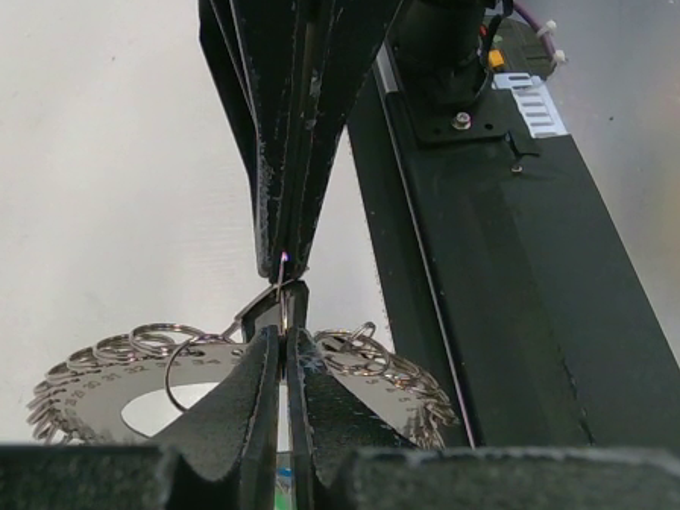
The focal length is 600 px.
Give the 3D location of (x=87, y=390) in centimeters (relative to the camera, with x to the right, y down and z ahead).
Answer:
(-7.9, 4.3, 17.9)

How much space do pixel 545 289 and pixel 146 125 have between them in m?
0.31

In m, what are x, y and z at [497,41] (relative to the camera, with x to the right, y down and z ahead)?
(0.133, -0.182, 0.524)

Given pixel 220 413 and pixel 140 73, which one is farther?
pixel 140 73

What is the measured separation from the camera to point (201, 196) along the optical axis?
0.42 meters

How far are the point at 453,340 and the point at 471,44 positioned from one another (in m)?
0.23

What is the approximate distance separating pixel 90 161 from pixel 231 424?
1.292ft

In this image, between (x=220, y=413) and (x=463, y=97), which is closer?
(x=220, y=413)

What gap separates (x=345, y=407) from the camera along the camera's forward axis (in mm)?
94

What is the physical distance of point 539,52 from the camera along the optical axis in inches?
20.49

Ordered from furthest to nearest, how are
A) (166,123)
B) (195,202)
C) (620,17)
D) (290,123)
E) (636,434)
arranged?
(620,17), (166,123), (195,202), (636,434), (290,123)

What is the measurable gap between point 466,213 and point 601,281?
0.319ft

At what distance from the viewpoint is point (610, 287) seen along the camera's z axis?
399mm

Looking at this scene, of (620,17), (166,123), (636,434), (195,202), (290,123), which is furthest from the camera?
(620,17)

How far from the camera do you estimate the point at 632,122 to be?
0.48 metres

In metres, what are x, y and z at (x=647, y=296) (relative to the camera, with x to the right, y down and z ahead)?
(0.196, 0.027, 0.397)

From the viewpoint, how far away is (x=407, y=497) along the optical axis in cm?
3.2

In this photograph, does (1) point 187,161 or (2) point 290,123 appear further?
(1) point 187,161

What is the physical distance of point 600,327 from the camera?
0.38 m

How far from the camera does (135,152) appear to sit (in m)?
0.43

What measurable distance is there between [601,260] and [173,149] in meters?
0.31

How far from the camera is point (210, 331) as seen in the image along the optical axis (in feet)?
1.19

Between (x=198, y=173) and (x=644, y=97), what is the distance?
35.6 cm
